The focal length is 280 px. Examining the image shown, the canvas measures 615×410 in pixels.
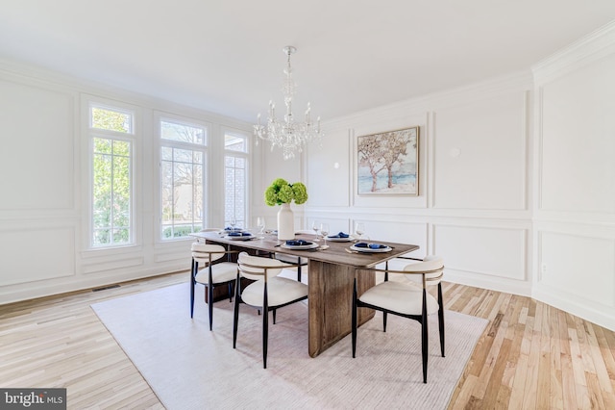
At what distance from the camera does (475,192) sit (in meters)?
4.02

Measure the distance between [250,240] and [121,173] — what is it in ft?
8.87

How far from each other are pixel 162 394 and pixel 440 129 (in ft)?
14.9

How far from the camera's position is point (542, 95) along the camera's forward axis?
3.43m

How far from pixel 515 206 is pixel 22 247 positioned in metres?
6.22

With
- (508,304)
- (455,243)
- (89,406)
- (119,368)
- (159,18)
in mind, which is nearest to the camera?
(89,406)

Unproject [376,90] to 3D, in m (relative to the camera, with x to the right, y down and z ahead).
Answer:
(1.01, -1.67, 4.18)

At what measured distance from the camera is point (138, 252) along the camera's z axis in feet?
14.5

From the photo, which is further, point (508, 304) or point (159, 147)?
point (159, 147)

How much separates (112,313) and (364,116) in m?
4.69

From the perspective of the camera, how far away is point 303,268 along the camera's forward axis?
495cm

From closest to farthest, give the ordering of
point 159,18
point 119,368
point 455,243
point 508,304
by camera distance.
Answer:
point 119,368
point 159,18
point 508,304
point 455,243

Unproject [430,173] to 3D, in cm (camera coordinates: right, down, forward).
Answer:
(192, -49, 443)

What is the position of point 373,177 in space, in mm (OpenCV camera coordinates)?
(1167, -486, 5051)

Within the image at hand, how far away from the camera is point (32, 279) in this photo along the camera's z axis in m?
3.55

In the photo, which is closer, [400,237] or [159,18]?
[159,18]

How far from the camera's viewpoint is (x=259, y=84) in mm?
3906

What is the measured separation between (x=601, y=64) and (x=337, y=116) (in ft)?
11.6

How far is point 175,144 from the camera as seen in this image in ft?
15.8

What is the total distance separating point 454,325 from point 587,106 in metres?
2.65

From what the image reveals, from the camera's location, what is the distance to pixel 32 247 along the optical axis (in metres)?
3.56

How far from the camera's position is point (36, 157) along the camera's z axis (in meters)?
3.56

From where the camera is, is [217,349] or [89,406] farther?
[217,349]
